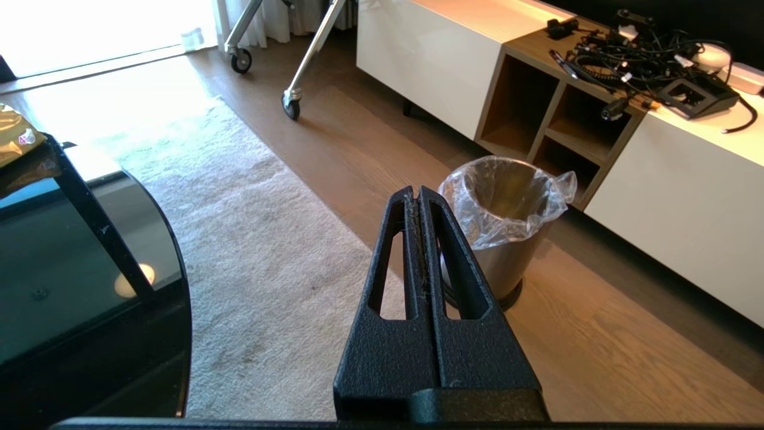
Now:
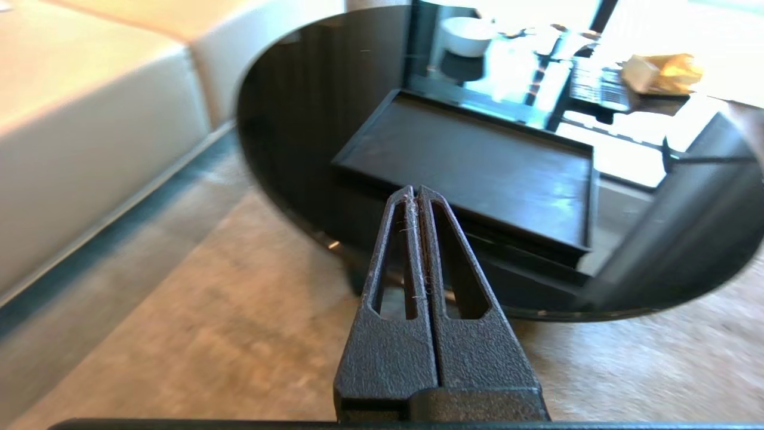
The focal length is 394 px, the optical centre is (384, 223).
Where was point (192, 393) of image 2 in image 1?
out of view
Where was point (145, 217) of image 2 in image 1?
out of view
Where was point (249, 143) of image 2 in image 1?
out of view
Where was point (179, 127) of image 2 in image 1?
out of view
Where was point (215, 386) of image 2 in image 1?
out of view
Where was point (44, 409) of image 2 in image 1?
out of view
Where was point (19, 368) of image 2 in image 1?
out of view
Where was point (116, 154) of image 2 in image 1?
out of view
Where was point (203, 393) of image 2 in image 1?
out of view
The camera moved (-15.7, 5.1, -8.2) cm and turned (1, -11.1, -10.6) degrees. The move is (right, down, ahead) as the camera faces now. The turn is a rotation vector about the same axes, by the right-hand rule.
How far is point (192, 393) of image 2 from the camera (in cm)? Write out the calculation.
In image 1: out of view, so can't triangulate
Estimated depth ≈ 75.9 cm
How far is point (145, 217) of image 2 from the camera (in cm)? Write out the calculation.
In image 1: out of view, so can't triangulate
Estimated depth ≈ 106.5 cm
